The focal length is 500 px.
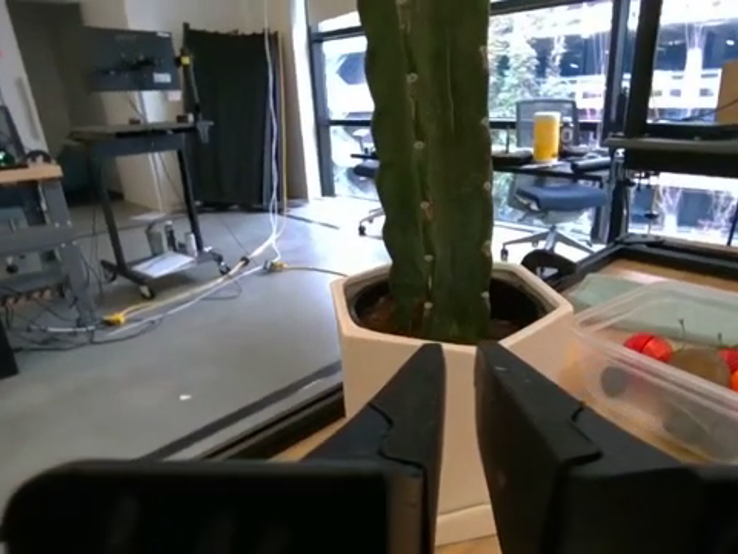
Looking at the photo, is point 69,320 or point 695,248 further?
point 69,320

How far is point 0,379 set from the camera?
6.937ft

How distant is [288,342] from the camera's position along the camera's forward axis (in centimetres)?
221.5

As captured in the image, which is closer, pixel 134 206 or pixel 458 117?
pixel 458 117

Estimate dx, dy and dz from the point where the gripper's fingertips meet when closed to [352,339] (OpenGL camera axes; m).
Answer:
(-0.028, -0.012, -0.152)

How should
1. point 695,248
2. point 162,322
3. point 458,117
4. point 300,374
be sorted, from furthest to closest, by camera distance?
point 162,322, point 300,374, point 695,248, point 458,117

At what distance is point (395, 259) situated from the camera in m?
0.283

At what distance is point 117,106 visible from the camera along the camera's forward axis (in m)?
3.145

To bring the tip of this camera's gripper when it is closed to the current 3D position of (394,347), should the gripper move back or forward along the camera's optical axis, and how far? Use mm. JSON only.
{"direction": "forward", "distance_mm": 146}

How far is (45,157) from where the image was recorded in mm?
2446

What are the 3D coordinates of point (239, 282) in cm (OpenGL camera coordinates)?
(-73.7, -3.1, -293.9)

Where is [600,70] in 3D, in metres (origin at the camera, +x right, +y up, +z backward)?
(1.474, 1.319, -3.042)

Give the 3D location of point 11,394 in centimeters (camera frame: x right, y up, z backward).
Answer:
(-134.0, -44.4, -198.5)

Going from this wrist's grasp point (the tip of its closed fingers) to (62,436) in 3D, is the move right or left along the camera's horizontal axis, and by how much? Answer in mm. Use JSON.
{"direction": "left", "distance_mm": 1017}

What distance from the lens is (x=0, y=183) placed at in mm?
2238

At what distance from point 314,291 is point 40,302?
4.570ft

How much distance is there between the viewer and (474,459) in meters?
0.276

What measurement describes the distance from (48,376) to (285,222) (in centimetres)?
222.6

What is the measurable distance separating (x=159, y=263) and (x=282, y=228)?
3.922ft

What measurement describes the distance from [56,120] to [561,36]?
3.860 m

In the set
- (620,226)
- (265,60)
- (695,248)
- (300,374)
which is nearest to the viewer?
(695,248)

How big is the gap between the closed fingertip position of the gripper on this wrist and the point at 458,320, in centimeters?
17.2

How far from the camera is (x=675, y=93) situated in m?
2.640

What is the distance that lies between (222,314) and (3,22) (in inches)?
120.92

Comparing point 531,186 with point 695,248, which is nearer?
point 695,248

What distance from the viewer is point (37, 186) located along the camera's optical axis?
237.8 centimetres

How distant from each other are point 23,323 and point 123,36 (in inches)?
57.54
